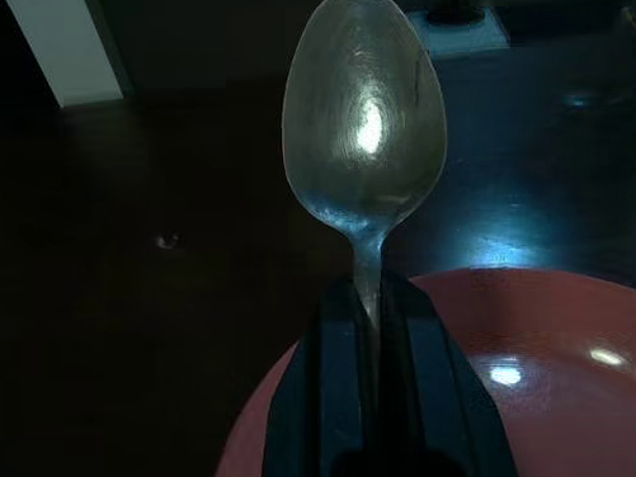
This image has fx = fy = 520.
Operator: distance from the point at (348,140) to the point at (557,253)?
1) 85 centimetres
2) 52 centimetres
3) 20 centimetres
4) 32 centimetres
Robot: 3
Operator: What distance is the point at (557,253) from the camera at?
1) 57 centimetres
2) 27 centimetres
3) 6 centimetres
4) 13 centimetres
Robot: 2
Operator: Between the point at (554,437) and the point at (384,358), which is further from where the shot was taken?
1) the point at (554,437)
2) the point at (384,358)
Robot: 1
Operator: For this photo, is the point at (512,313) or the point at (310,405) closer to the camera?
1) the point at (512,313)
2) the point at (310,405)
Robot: 2
